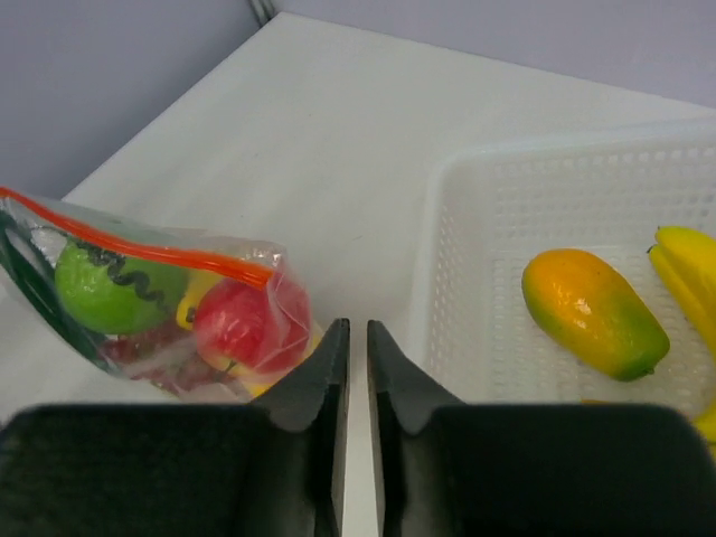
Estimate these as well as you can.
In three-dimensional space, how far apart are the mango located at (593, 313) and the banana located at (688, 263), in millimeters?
Best guess: 77 millimeters.

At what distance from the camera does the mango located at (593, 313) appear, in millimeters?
Maybe 294 millimeters.

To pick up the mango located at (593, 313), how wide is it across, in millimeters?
The mango located at (593, 313): about 62 millimeters.

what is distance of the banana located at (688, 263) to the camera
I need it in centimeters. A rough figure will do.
Somewhere near 30 centimeters.

